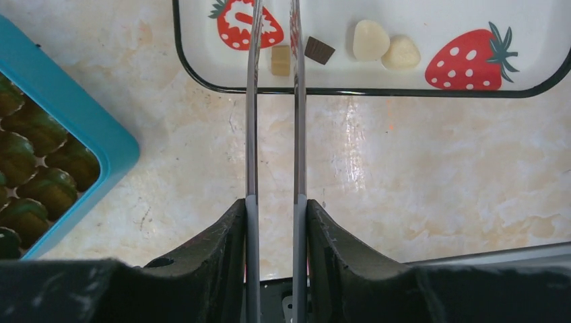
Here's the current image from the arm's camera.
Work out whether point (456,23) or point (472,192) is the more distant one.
point (472,192)

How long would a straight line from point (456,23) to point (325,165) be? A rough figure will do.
around 7 inches

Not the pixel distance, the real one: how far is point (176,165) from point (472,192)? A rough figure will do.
around 12 inches

